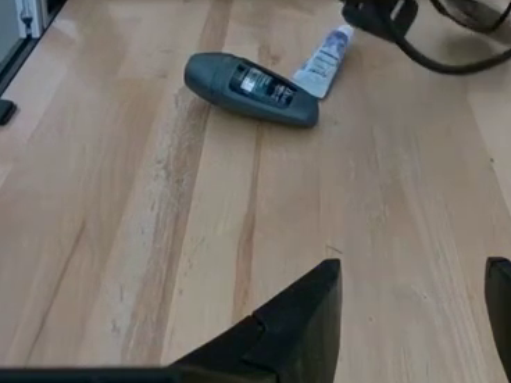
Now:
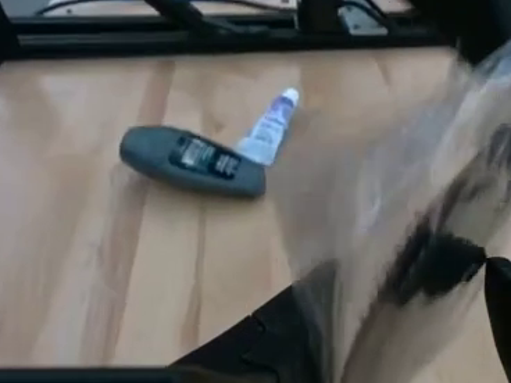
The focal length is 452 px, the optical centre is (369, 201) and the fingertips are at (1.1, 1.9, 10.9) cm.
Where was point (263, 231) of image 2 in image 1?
[314, 160]
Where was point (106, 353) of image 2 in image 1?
[173, 254]
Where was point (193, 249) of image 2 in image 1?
[250, 172]
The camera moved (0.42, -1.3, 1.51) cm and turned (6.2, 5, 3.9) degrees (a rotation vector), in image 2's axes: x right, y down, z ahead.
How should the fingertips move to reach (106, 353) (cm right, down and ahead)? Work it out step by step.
Same point in image 1: (173, 254)
Lens distortion: small
Without the rotation = (173, 254) rotated by (-6.2, -5, -3.9) degrees = (126, 323)
Disparity in y = 323 - 353 = -30 px
Pixels from centre = 323 - 201 = 122 px
Depth = (focal length * move down - pixels from centre * move ahead) / disparity = (452 * (-1.3) - 122 * 1.51) / (-30) = (-587.6 - 184.22) / (-30) = -771.82 / (-30) = 25.7 cm
Right of the camera ≈ -15.1 cm
Down from the camera ≈ 8.7 cm
From the fingertips = (right, down, depth) - fingertips = (-15.1, 8.7, 25.7) - (1.1, 1.9, 10.9) = (-16.2, 6.8, 14.8) cm
Between the fingers? no
